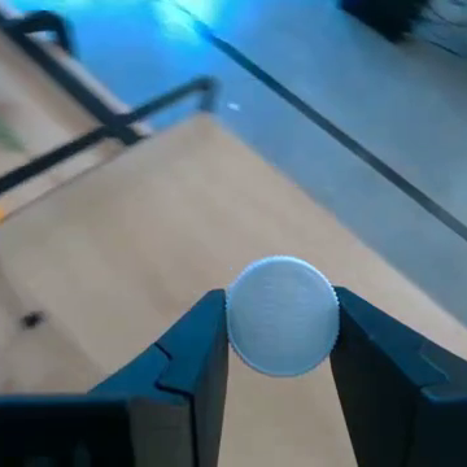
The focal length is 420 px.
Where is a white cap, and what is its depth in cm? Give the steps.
Position in the image: (282, 302)
Edges: (282, 257), (282, 375)
Apparent span = 375 - 257 = 118 px
Real span ≈ 2.6 cm
Depth = focal length × real span / apparent span = 420 × 2.6 / 118 = 9.3 cm
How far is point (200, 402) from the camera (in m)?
0.065
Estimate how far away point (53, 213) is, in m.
0.272
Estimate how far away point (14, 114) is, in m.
0.491
